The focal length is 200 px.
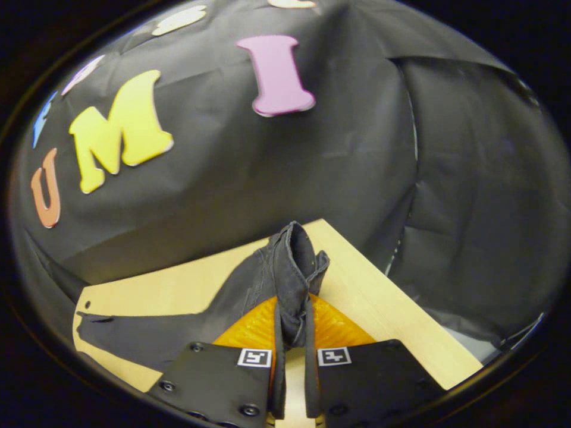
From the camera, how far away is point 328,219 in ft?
2.049

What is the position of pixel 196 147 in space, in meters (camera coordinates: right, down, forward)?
(-0.213, -0.180, 0.396)

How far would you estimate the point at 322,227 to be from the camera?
0.569 m

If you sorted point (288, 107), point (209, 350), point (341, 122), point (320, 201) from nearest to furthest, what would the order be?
point (209, 350), point (288, 107), point (341, 122), point (320, 201)

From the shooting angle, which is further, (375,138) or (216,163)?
(375,138)

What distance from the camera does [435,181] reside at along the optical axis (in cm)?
53.6

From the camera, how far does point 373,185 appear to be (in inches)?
23.27

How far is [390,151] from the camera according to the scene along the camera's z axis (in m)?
0.543

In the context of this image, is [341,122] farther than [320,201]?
No

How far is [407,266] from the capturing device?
77.8 centimetres

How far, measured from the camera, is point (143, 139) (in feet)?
1.112

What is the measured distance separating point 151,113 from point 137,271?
0.565 meters

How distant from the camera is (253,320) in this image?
0.308 feet

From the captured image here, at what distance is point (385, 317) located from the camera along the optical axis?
24.0 cm

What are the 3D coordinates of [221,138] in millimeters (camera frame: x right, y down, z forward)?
(-154, -205, 408)

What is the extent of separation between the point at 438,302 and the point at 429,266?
0.282 m

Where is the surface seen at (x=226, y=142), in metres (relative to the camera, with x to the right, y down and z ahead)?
(-0.143, -0.196, 0.416)

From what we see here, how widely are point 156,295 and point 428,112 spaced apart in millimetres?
1069

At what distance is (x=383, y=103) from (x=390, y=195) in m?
0.371

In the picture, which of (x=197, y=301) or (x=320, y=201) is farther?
(x=320, y=201)

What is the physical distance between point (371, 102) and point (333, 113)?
0.152 metres

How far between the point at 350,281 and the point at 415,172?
0.549 m

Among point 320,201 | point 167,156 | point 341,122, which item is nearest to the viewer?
point 167,156
